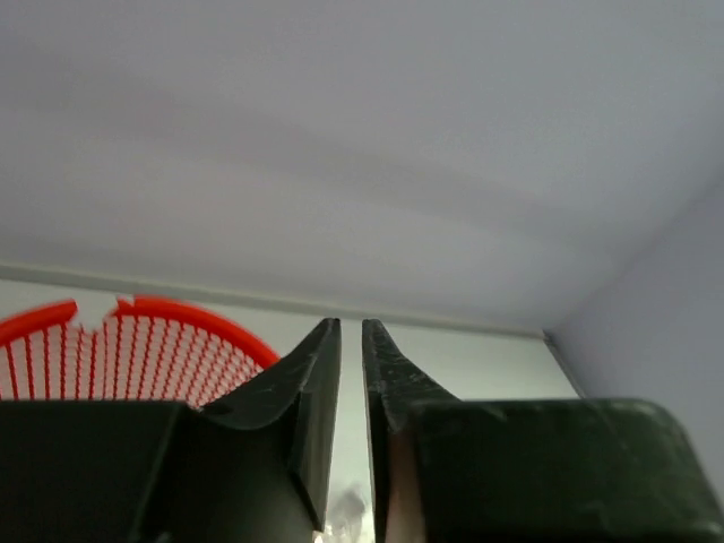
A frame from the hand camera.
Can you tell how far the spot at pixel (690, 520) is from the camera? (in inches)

Its depth is about 1.1 in.

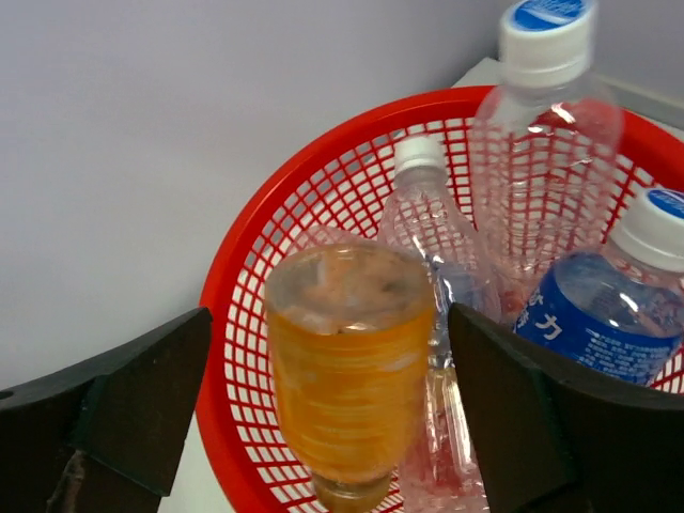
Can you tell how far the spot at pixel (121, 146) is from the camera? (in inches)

Its depth is about 15.1 in.

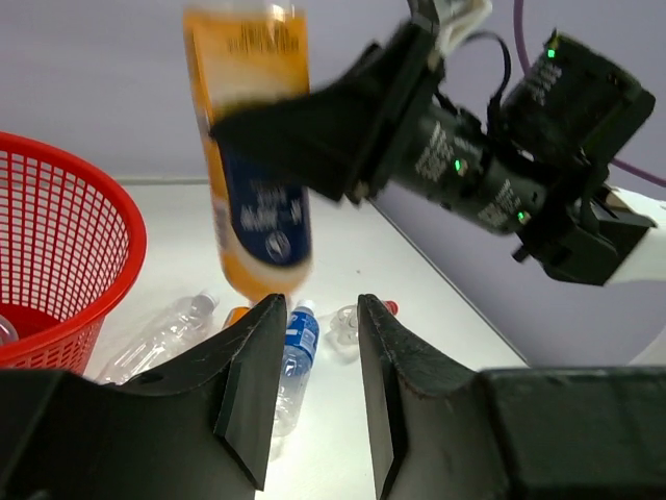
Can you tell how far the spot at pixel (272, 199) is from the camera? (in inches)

Its depth is about 9.4 in.

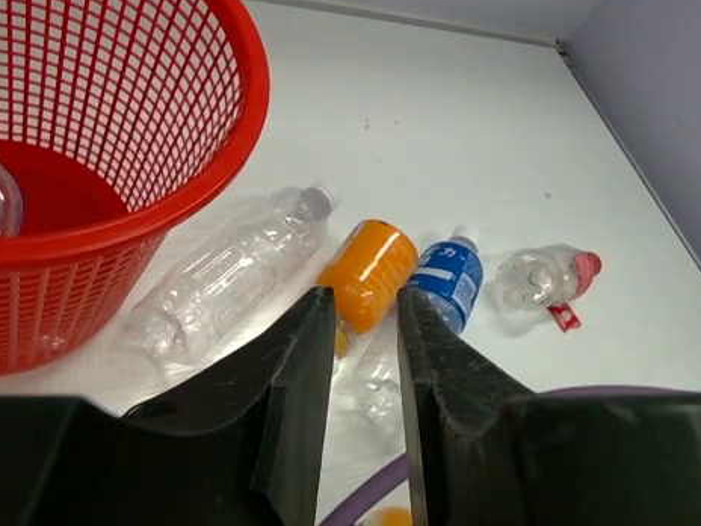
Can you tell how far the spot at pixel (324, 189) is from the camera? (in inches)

Its depth is about 20.6 in.

